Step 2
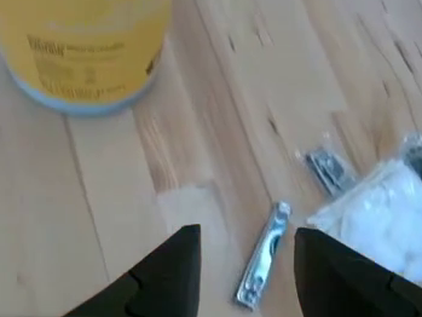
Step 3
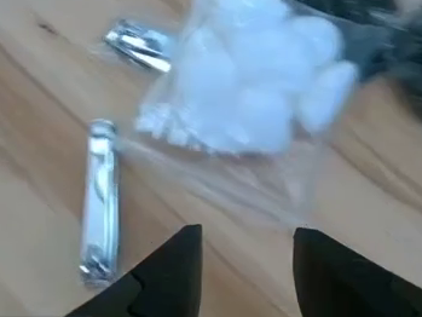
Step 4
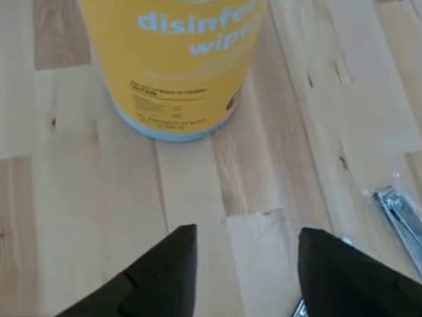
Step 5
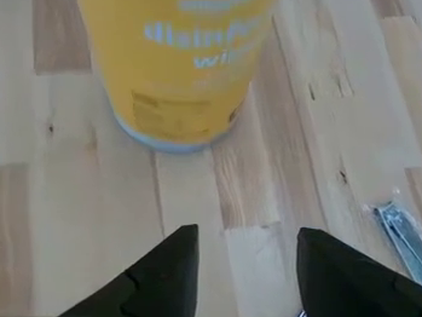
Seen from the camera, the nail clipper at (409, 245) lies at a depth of 12 in.
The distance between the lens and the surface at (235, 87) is 10 in.
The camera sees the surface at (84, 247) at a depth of 11 in.
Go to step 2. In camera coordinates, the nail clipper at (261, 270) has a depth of 10 in.
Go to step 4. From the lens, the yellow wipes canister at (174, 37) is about 7 in away.
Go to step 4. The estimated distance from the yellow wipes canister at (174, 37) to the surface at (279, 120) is 6 in.
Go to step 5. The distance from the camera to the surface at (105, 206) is 11 in.
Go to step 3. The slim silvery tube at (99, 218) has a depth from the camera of 7 in.
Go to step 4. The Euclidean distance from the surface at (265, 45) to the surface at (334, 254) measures 12 in.
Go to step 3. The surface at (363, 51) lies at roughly 7 in from the camera.
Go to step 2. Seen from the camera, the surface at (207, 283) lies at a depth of 10 in.
